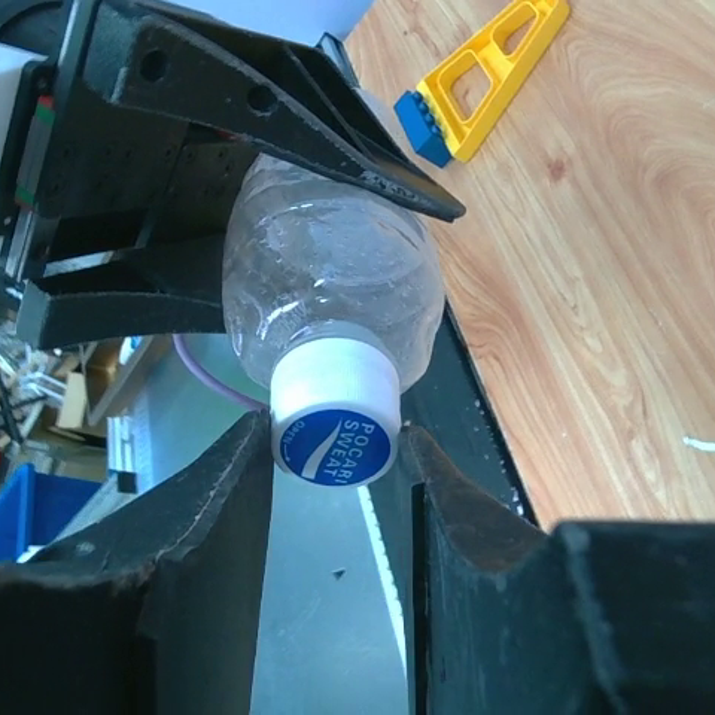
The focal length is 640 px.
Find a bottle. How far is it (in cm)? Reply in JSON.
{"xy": [329, 253], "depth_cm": 17.4}
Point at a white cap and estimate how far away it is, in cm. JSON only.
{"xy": [334, 379], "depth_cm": 13.9}
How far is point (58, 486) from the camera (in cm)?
118.1
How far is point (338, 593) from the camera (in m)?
0.488
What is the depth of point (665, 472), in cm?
33.0
